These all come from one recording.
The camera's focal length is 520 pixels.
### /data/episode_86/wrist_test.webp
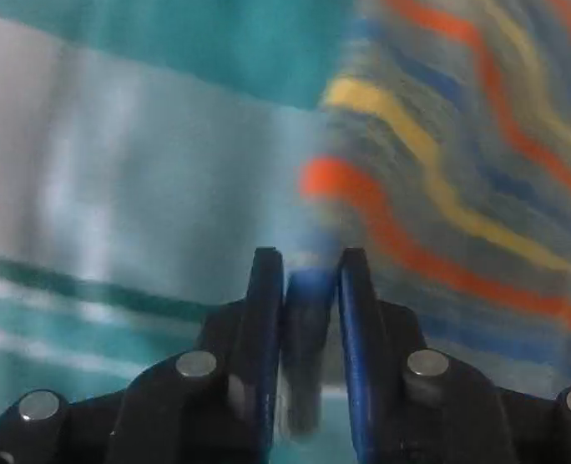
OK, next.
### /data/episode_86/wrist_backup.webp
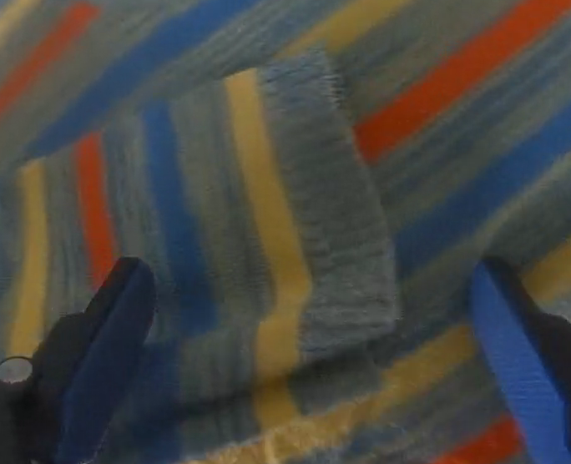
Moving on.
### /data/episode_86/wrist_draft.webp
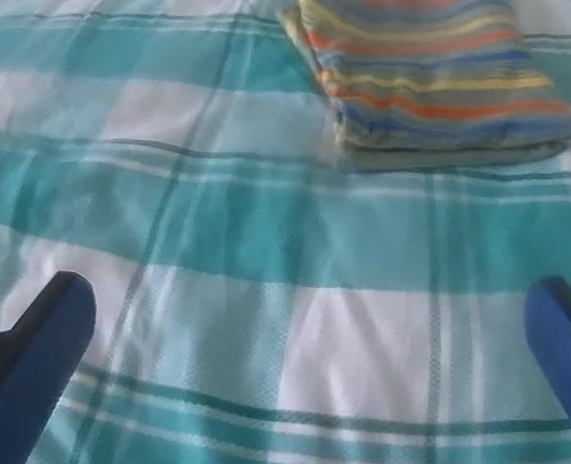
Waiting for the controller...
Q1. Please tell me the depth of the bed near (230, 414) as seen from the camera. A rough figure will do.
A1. 24 centimetres

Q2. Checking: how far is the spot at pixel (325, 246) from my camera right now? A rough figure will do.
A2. 29 centimetres

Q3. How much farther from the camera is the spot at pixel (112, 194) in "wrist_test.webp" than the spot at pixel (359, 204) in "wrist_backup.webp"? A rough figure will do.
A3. 5 centimetres

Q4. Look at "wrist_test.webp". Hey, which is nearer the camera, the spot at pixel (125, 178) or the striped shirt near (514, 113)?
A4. the spot at pixel (125, 178)

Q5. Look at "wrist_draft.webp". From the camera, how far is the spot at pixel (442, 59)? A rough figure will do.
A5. 37 centimetres

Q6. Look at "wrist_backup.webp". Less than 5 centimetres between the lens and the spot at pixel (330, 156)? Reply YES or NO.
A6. NO

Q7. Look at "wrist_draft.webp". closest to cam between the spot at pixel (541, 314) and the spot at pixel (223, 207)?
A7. the spot at pixel (541, 314)

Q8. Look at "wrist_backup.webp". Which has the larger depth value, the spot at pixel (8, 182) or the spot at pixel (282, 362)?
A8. the spot at pixel (8, 182)

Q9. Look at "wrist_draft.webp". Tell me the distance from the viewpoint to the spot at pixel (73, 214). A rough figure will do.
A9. 32 centimetres

